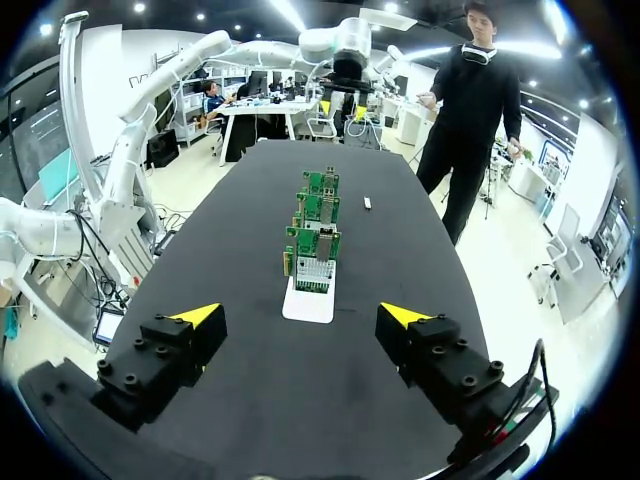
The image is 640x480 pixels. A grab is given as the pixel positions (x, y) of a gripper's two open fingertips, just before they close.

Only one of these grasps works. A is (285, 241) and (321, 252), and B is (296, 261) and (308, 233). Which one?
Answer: B

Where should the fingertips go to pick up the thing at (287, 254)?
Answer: [[276, 246], [349, 249]]

